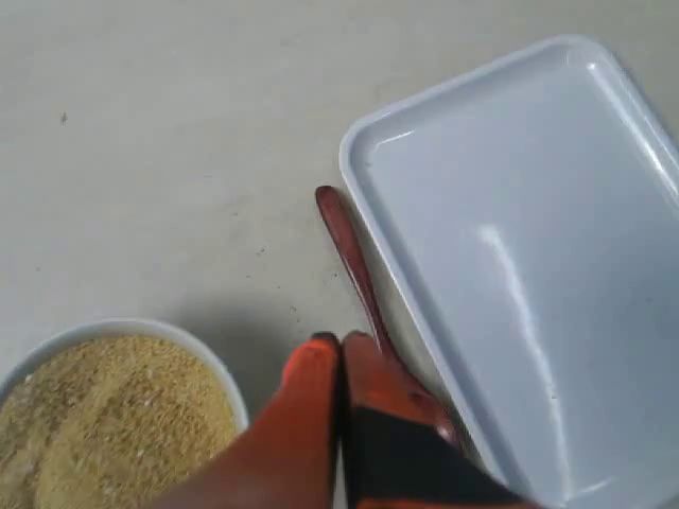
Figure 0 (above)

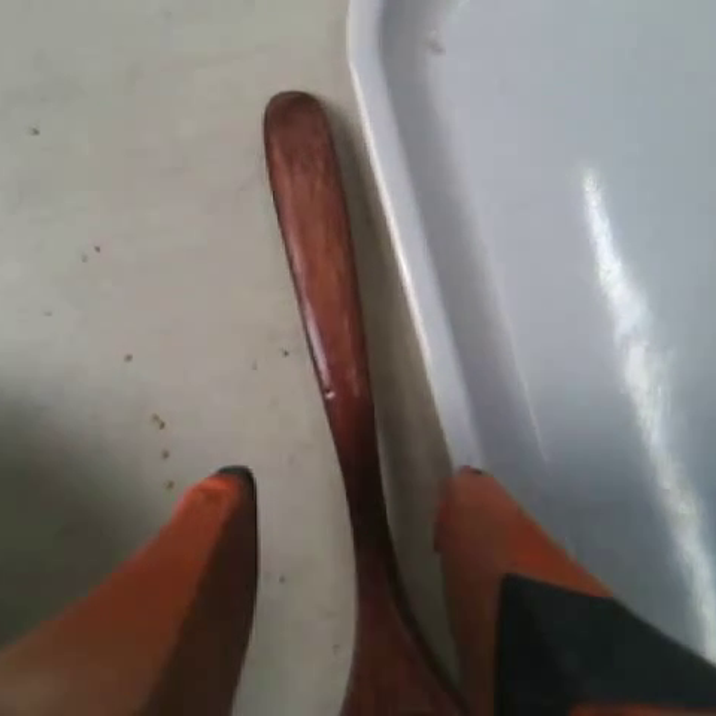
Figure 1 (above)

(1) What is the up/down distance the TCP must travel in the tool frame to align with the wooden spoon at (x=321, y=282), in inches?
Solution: up: 1.1 inches
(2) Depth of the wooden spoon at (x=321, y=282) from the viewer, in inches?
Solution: roughly 5.8 inches
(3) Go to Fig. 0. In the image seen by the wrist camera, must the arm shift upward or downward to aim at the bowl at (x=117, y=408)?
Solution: down
